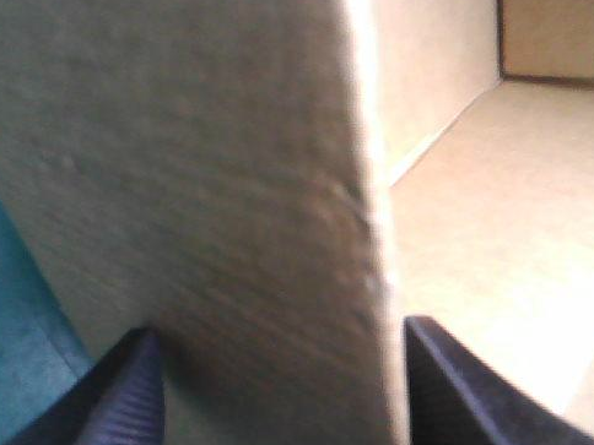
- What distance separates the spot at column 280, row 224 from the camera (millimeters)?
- 75 millimeters
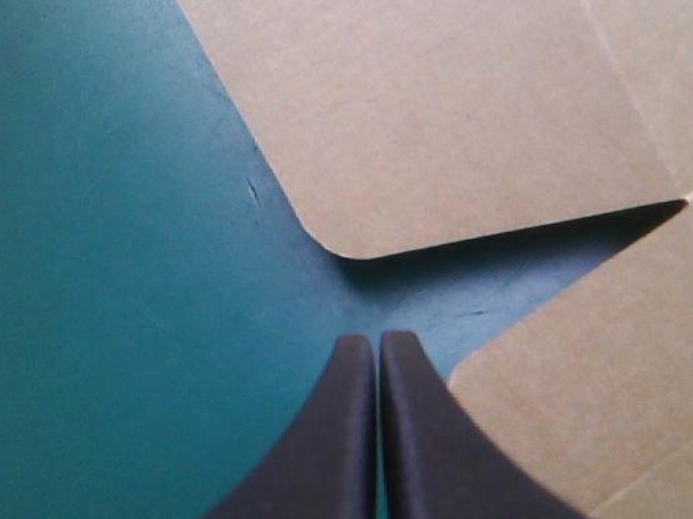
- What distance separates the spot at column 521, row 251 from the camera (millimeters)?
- 222 millimeters
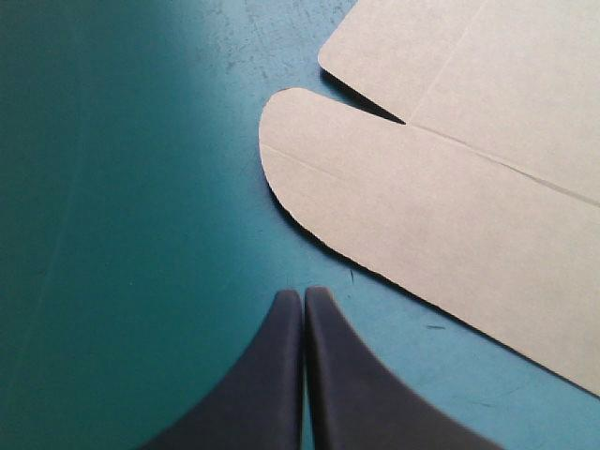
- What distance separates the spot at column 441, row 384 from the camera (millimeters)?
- 229 millimeters
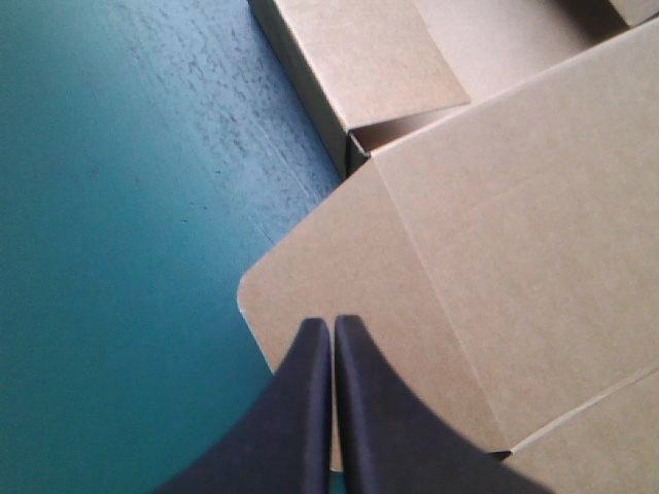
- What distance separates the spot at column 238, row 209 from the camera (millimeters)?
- 364 millimeters
